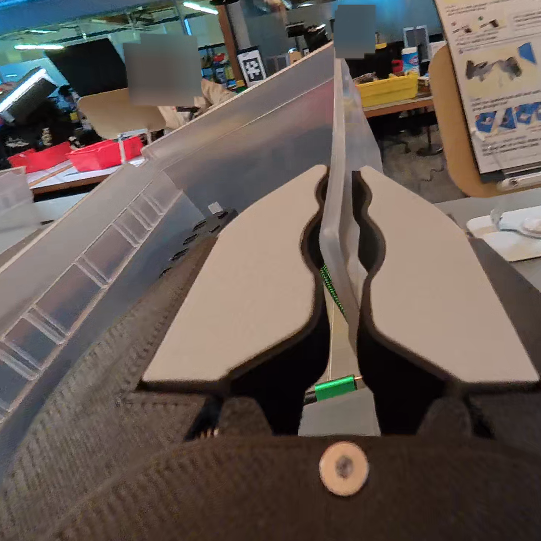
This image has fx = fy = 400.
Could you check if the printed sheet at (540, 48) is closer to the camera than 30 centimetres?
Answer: no
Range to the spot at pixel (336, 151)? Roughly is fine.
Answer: 14 centimetres.
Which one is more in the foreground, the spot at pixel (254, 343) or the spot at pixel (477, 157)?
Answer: The spot at pixel (254, 343) is closest.
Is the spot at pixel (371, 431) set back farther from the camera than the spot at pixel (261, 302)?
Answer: yes
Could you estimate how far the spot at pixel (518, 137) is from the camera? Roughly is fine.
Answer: Around 49 centimetres.
